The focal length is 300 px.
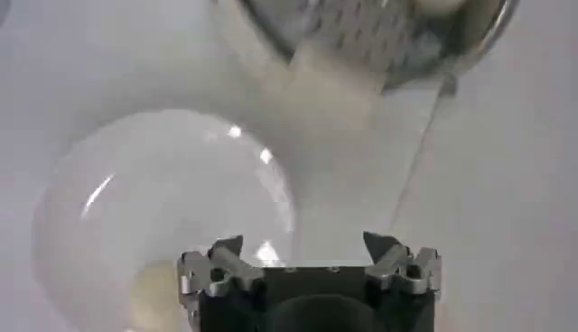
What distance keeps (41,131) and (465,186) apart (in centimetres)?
55.5

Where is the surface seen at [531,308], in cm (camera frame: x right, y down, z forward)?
(26.2, 15.0, 31.7)

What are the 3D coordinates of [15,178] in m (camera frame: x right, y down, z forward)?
(-0.308, 0.009, 0.326)

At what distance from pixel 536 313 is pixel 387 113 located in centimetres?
32.8

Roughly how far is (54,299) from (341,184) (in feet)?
1.34

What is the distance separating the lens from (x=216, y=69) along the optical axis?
15.45 inches

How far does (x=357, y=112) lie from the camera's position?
26.1 cm

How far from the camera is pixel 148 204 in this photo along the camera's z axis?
1.226ft

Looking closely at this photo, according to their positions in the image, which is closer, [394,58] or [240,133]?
[394,58]

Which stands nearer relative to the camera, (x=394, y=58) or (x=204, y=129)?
(x=394, y=58)

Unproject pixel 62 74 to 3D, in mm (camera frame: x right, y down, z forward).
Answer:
(-261, -109, 332)

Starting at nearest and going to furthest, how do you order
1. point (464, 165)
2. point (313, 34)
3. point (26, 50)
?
1. point (313, 34)
2. point (26, 50)
3. point (464, 165)

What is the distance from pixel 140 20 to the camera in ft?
1.16

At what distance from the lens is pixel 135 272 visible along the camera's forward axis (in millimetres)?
375

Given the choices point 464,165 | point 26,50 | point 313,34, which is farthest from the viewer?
point 464,165

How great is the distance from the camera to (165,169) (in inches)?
14.76

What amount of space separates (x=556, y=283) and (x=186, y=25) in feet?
1.70

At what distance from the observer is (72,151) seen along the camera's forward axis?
0.33 m

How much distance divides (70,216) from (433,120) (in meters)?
0.57

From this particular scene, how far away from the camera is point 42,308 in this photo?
13.67 inches

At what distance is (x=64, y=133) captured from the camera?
0.34m

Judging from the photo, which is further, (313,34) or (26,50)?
(26,50)

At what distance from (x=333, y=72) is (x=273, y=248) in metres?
0.28
